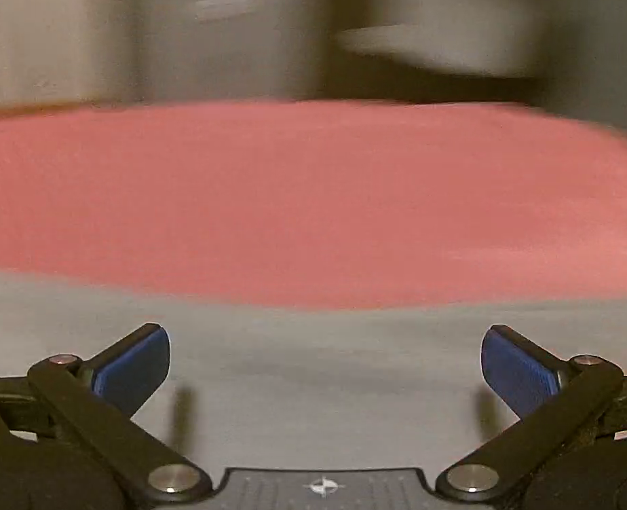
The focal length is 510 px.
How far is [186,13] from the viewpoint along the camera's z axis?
3.649 ft

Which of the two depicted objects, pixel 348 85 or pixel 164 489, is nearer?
pixel 164 489

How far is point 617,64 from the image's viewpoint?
100.3 cm

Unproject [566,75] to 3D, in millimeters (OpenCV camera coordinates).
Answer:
(695, -485, 1208)

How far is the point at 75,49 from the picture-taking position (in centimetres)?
150.2

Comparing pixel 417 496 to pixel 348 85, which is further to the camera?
pixel 348 85

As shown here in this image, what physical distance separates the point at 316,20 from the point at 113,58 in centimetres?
60.8

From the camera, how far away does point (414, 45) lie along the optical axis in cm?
110.2

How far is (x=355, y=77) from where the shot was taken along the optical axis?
131.1cm

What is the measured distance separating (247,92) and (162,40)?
0.851 ft

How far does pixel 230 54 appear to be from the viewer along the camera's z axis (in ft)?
3.911

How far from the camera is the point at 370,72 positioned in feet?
4.305

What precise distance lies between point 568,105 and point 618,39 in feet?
0.869

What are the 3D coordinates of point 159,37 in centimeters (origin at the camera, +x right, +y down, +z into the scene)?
(-38.4, -52.8, 112.9)

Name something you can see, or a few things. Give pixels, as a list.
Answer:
- pants (318,355)

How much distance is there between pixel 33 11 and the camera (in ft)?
4.581

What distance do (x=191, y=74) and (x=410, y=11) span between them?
1.838 feet
